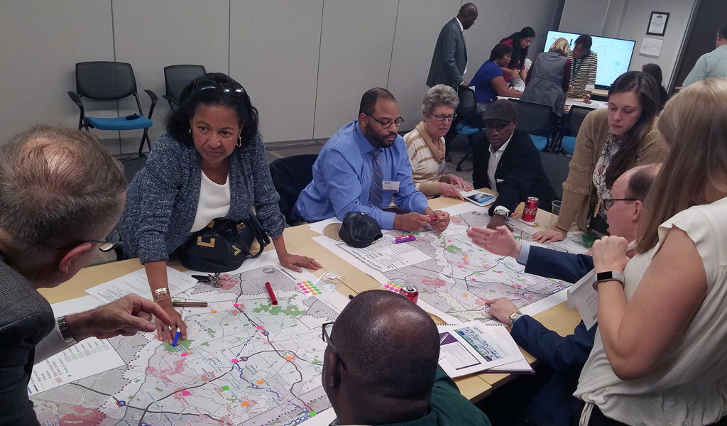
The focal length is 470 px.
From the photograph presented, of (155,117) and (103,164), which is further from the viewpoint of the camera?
(155,117)

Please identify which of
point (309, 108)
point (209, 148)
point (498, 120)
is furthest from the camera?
point (309, 108)

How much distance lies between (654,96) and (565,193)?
0.65 meters

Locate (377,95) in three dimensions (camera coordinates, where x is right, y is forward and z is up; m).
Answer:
(0.08, 2.66, 0.67)

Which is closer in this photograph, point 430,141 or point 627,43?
point 430,141

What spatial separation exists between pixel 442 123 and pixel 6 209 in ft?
9.10

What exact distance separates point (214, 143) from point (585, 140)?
203 centimetres

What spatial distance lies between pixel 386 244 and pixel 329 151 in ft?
2.19

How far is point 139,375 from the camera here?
4.28 feet

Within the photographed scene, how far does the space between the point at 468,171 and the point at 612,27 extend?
4.53 meters

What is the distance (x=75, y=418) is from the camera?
3.77ft

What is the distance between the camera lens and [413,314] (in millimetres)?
959

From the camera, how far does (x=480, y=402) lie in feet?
6.54

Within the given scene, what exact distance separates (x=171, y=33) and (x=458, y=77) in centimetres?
375

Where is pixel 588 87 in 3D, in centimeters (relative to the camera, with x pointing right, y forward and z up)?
(352, 737, 197)

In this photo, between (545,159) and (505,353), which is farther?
(545,159)

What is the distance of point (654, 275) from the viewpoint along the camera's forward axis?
1090mm

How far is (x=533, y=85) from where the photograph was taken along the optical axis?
21.0 ft

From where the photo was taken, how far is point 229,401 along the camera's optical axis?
1253 millimetres

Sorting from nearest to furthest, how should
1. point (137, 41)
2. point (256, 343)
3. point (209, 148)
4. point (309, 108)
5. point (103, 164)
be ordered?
point (103, 164), point (256, 343), point (209, 148), point (137, 41), point (309, 108)

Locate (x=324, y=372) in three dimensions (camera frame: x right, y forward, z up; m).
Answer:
(-0.09, 1.03, -0.35)

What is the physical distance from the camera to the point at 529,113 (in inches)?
219

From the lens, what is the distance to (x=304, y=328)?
5.18 feet
